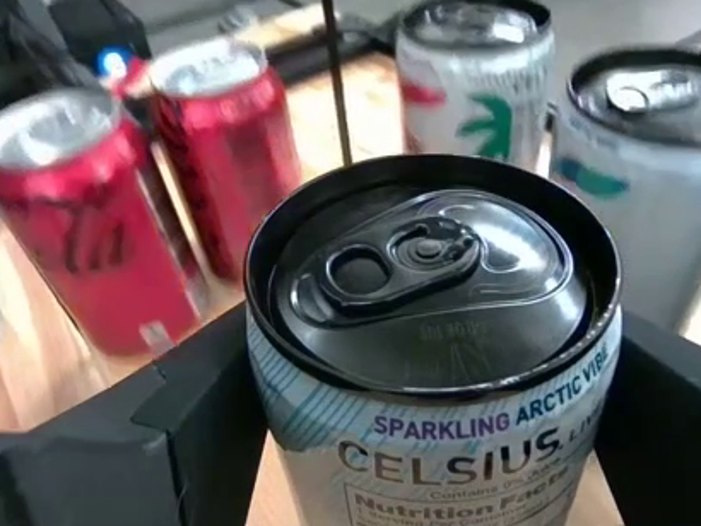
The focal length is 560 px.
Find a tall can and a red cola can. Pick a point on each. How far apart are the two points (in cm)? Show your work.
Tall can: at (431, 279), depth ≈ 7.8 cm
Red cola can: at (74, 188), depth ≈ 21.4 cm
Gap across the image ≈ 12.8 cm
Depth gap = 21.4 − 7.8 = 13.6 cm
Distance = √(gap across the image² + depth gap²) = √(12.8² + 13.6²) = 18.7 cm
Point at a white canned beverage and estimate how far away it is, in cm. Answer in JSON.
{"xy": [664, 146], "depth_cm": 13.7}
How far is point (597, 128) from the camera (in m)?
0.145
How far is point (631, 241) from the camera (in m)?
0.152
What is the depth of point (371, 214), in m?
0.092
